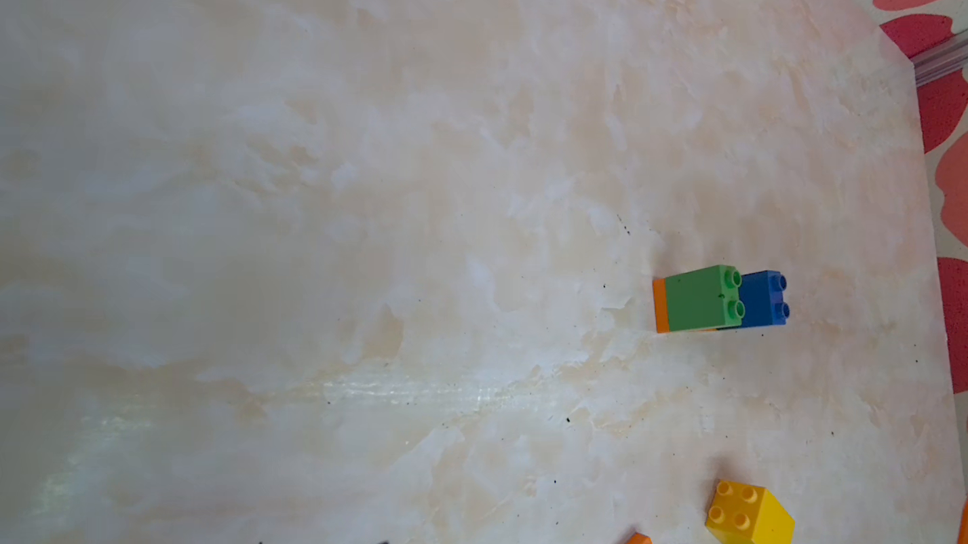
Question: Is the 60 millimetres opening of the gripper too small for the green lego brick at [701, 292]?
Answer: No

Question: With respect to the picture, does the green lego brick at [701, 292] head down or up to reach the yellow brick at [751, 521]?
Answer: down

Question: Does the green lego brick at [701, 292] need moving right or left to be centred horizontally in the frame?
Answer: left

